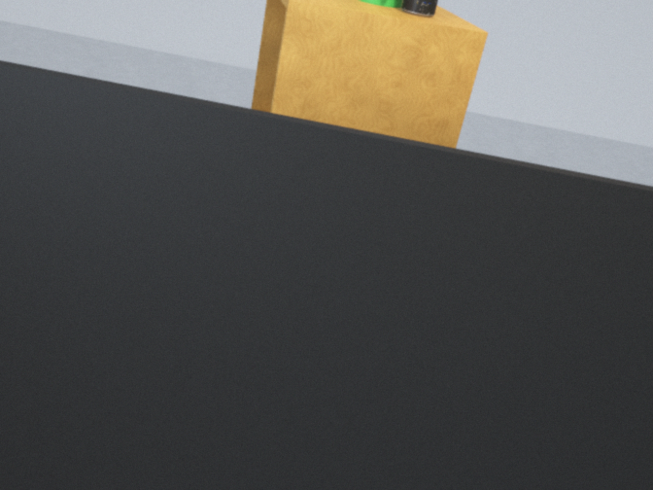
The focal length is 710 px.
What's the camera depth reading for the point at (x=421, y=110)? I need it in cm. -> 110.6
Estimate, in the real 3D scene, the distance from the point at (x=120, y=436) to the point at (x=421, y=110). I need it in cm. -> 67.5
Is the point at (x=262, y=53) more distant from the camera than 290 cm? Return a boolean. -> False
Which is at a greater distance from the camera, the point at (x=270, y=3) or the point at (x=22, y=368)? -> point at (x=270, y=3)
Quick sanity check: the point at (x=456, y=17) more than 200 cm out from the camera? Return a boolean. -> False
